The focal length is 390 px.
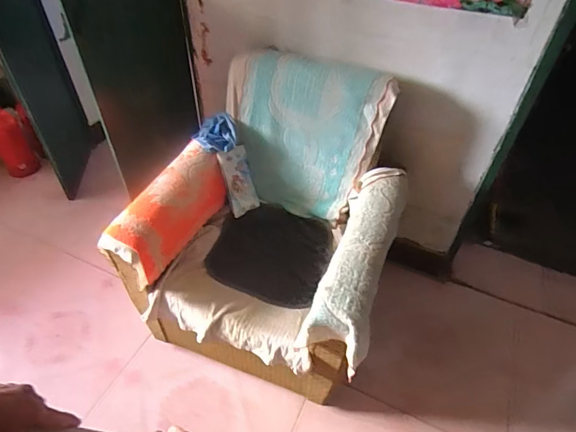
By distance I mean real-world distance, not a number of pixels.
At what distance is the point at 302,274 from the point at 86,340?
31.83 inches

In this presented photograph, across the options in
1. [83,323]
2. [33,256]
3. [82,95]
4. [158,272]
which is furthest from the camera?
[82,95]

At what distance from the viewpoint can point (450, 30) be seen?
106.2 centimetres

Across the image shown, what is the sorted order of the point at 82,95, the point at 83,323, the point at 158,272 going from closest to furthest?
the point at 158,272, the point at 83,323, the point at 82,95

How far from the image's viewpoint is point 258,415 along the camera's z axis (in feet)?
3.94

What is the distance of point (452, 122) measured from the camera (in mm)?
1229

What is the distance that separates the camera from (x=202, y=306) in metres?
1.10

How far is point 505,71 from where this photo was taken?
1060 millimetres

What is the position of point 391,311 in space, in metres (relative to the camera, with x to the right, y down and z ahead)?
(0.399, 0.370, 1.524)

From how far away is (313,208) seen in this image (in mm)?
1336

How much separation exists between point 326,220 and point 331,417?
0.62 meters

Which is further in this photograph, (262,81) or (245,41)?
(245,41)

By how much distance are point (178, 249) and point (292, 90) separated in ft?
1.97

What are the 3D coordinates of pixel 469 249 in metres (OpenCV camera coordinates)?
(0.839, 0.153, 1.830)

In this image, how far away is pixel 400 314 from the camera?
1515 mm

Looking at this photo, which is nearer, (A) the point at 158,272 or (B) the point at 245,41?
(A) the point at 158,272

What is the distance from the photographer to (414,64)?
3.796ft

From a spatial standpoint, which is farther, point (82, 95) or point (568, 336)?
point (82, 95)

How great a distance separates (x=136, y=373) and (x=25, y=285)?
0.63m

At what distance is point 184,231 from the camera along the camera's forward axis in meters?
1.20

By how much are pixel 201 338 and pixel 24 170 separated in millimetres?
1454

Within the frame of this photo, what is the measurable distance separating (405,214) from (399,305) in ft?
1.17

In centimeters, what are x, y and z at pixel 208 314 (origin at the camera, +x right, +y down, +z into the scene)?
(-22.5, 27.7, 108.9)
